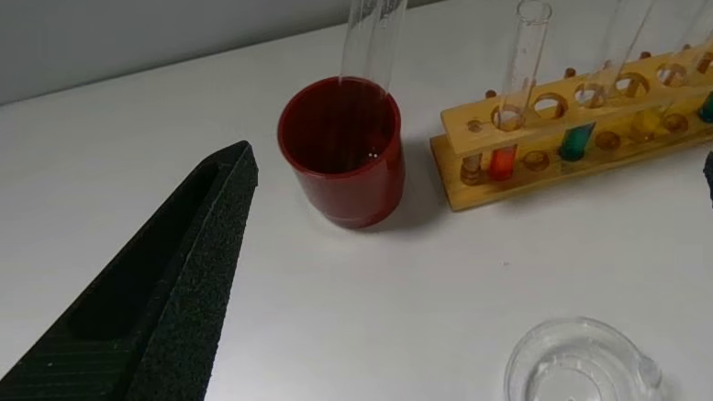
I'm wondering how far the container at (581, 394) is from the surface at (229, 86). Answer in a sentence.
Between the surface at (229, 86) and the container at (581, 394), the distance is 15.1 inches.
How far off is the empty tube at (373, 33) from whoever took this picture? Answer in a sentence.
The camera is separated from the empty tube at (373, 33) by 14.5 inches.
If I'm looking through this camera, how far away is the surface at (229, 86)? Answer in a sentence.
From the lens, the surface at (229, 86) is about 21.4 inches away.
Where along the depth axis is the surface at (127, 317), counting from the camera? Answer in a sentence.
From the viewpoint of this photo, the surface at (127, 317) is 3.3 inches away.
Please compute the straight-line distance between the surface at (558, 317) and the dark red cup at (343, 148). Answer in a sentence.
The straight-line distance between the surface at (558, 317) and the dark red cup at (343, 148) is 7.6 inches.
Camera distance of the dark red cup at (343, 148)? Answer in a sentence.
The camera sees the dark red cup at (343, 148) at a depth of 17.1 inches.
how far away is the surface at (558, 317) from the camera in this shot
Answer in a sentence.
Relative to the camera, the surface at (558, 317) sits at a depth of 15.7 inches.
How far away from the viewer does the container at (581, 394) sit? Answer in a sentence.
The scene depth at the container at (581, 394) is 14.7 inches.
